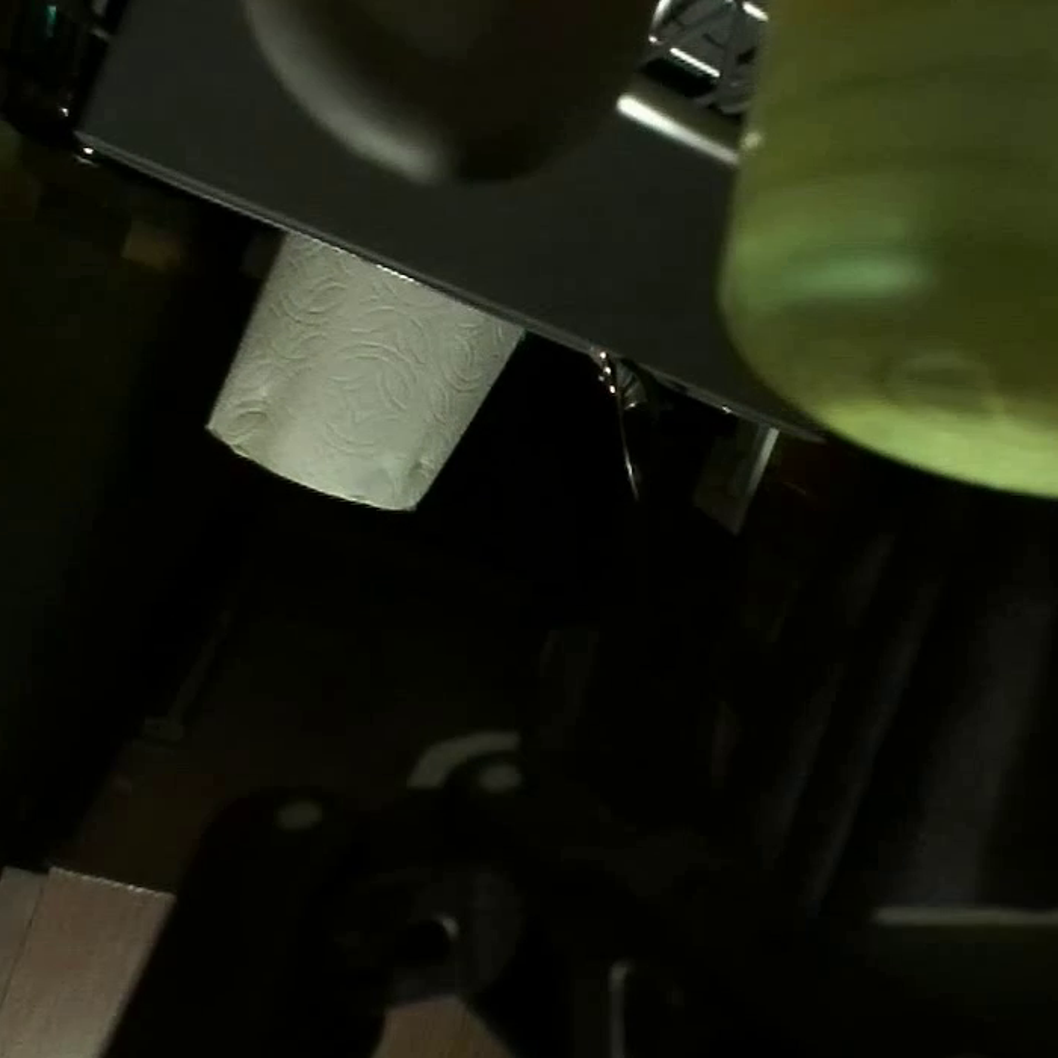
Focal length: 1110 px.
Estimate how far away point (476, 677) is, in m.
1.119
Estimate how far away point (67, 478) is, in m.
1.394
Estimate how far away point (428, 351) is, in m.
0.604
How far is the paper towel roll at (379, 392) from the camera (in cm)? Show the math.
Actual size ≈ 12.8 cm
Edge pixels: (245, 333), (465, 430)
Size in pixels = √((465 - 245)² + (430 - 333)²) = 240 px
Depth = focal length · actual size / size in pixels = 1110 · 12.8 / 240 = 59.2 cm
